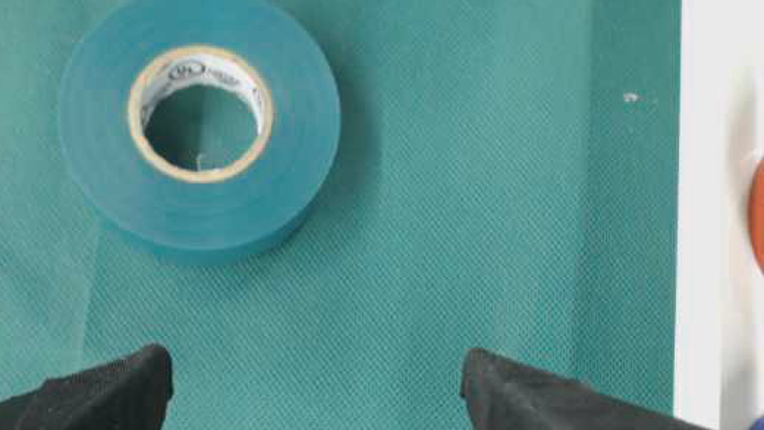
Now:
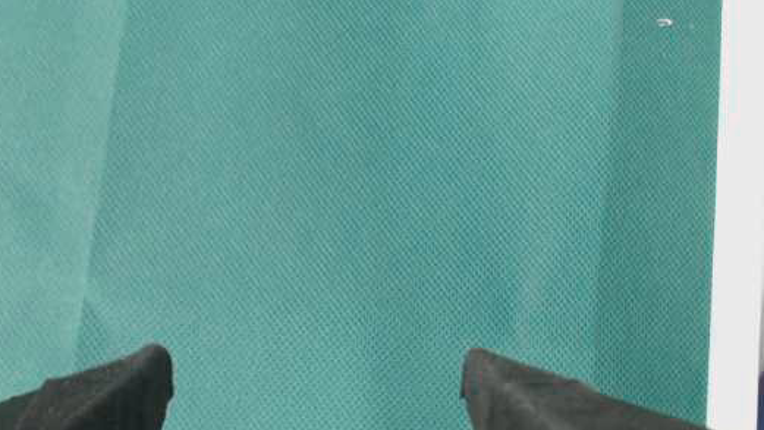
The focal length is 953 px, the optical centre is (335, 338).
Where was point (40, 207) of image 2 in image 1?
[37, 282]
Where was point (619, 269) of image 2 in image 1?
[591, 333]
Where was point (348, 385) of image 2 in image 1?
out of view
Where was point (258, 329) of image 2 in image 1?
[247, 395]
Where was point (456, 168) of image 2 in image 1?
[434, 238]
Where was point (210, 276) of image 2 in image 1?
[200, 345]
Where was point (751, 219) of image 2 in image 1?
[711, 290]
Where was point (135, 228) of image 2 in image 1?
[128, 300]
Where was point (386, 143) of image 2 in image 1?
[367, 215]
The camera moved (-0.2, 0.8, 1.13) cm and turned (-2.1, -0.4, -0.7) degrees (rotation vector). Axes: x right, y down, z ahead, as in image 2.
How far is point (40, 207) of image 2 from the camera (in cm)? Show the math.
In image 1: (37, 282)
Lens distortion: small
Corrected for the turn = (37, 282) rotated by (2.1, 0.4, 0.7) degrees = (44, 243)
Disparity in y = 243 - 207 = 36 px
Pixels from centre = 243 - 338 = -95 px
Depth = (focal length · move down - pixels from centre · move ahead) / disparity = (953 · 0.8 - (-95) · 1.13) / 36 = (762.4 - (-107.35)) / 36 = 869.75 / 36 = 24.2 cm
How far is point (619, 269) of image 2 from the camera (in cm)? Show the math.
In image 1: (591, 333)
Lens distortion: small
Corrected for the turn = (591, 333) rotated by (2.1, 0.4, 0.7) degrees = (599, 301)
Disparity in y = 301 - 269 = 32 px
Pixels from centre = 301 - 338 = -37 px
Depth = (focal length · move down - pixels from centre · move ahead) / disparity = (953 · 0.8 - (-37) · 1.13) / 32 = (762.4 - (-41.81)) / 32 = 804.21 / 32 = 25.1 cm
